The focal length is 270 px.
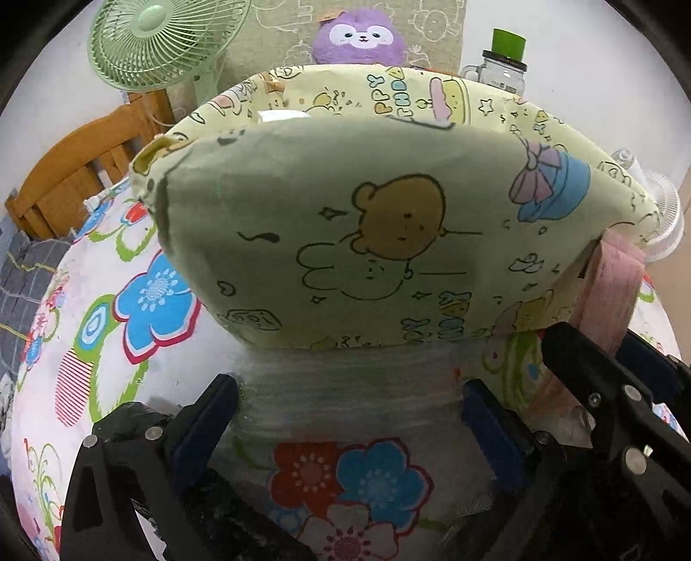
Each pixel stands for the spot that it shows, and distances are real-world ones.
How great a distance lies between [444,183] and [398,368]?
9.0 centimetres

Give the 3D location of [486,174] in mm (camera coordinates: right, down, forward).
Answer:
(27, -25, 42)

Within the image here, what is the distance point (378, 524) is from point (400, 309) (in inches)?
3.44

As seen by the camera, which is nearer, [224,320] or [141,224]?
[224,320]

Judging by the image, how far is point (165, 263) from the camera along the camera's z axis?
15.5 cm

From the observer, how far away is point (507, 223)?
2.06 inches

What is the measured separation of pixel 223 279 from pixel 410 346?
0.09 m

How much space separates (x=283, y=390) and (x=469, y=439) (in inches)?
3.37

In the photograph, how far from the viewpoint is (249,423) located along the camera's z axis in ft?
0.33

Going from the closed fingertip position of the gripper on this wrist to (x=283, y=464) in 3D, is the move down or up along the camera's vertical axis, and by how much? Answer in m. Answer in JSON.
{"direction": "down", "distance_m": 0.032}

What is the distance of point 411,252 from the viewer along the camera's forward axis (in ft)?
0.20

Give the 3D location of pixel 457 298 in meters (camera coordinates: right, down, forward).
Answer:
(0.036, -0.001, 0.083)

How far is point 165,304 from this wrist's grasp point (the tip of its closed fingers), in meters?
0.12

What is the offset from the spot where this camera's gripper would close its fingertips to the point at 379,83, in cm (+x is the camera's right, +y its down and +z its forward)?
(2.1, -17.9, 0.1)

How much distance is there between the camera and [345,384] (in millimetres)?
113

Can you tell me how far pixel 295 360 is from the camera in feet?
0.39

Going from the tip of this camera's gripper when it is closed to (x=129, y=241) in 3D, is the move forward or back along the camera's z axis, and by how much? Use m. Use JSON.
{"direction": "forward", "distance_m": 0.042}

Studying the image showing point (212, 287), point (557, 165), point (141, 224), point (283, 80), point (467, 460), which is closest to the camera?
point (557, 165)

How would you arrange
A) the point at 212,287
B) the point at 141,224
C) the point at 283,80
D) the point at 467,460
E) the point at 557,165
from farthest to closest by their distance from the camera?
the point at 141,224
the point at 283,80
the point at 467,460
the point at 212,287
the point at 557,165

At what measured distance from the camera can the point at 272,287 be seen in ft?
0.23

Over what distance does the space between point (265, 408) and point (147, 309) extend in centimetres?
10.5

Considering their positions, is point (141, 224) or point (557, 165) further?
point (141, 224)

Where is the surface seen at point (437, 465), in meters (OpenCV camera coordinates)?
(0.037, 0.069, 0.092)

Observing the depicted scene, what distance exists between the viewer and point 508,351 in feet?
0.39

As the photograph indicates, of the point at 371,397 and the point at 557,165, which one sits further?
the point at 371,397

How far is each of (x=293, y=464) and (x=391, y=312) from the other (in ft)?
0.24

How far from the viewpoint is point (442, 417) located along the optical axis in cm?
10.3
